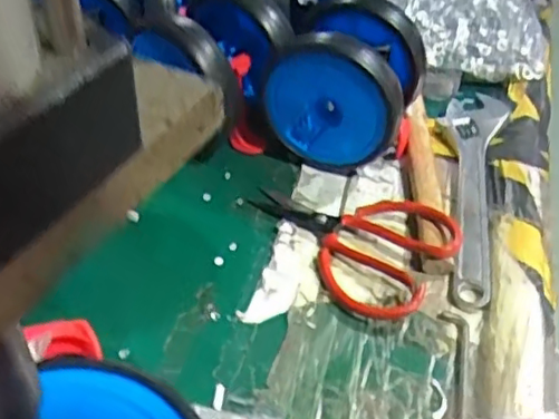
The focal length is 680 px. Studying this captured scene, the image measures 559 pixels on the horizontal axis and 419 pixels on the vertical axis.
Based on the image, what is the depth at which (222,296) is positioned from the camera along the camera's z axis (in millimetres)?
546

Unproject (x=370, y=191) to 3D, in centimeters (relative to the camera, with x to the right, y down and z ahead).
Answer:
(8.7, -1.8, 64.7)

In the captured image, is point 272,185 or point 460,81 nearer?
point 272,185

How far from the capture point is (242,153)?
68.9cm

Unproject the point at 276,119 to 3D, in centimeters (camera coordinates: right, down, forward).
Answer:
(-0.3, -8.6, 65.0)

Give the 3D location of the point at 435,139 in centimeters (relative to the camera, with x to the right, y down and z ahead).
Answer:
(16.1, -7.2, 69.8)

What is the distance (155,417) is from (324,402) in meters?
0.223

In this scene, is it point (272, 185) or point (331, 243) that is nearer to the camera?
point (331, 243)

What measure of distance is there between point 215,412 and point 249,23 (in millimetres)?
375

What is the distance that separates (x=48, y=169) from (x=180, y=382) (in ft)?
1.238

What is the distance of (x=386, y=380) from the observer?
0.492 m

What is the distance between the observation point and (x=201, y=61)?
1.977 feet

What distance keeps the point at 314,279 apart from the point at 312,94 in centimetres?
17.3

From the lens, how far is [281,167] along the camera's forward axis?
668mm

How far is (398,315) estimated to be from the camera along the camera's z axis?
0.518 m

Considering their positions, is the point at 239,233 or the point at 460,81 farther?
the point at 460,81

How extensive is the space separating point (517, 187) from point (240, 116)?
0.895 ft

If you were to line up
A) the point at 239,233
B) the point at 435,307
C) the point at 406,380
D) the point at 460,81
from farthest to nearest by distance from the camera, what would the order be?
the point at 460,81
the point at 239,233
the point at 435,307
the point at 406,380

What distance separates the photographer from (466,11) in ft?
2.646

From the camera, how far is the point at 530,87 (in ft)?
2.480

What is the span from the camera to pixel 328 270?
0.561 meters

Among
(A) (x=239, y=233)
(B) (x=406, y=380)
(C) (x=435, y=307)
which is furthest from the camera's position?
(A) (x=239, y=233)

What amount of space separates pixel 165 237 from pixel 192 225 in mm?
34
